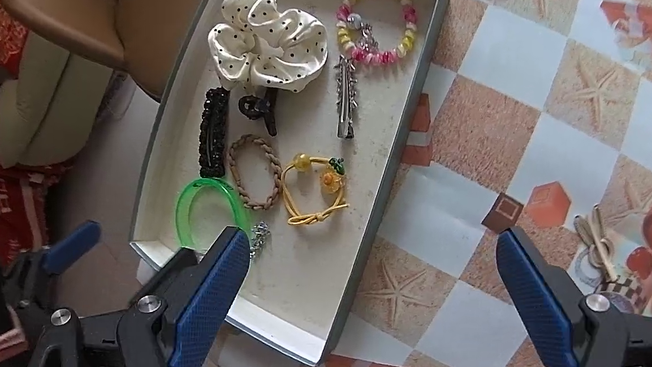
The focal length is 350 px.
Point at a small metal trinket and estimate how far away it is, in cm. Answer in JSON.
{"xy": [347, 85], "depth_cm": 24.1}
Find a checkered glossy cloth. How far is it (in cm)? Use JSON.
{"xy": [586, 77], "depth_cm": 20.8}
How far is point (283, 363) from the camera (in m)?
0.227
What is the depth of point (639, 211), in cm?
18.3
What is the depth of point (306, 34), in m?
0.242
